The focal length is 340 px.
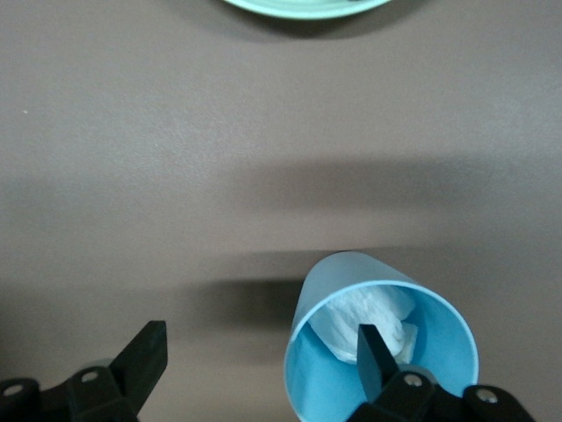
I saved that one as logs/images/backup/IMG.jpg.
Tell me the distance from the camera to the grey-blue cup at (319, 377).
16.7 cm.
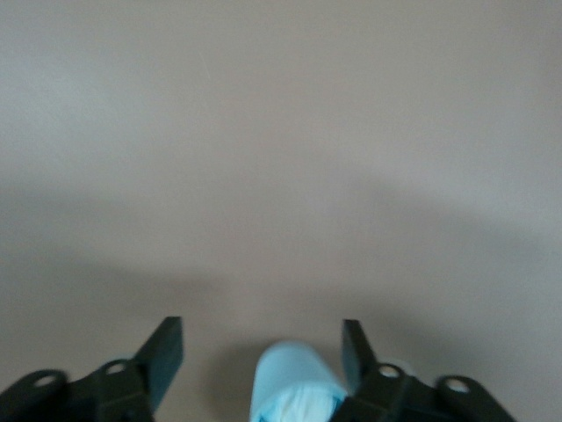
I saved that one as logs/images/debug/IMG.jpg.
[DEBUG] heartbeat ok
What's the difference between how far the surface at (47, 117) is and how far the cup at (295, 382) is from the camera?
3.7 cm.
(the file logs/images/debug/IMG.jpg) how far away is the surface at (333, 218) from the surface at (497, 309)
18.5 cm.
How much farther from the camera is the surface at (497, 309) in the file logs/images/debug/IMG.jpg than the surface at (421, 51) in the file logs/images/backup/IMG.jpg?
12.8 cm.
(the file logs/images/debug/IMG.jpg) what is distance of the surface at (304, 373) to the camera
23.7 cm.
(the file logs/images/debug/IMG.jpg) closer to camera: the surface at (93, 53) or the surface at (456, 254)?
The surface at (93, 53).
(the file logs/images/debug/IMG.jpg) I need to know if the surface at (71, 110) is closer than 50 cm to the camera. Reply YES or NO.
YES.
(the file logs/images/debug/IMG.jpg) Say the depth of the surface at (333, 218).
29.6 cm.
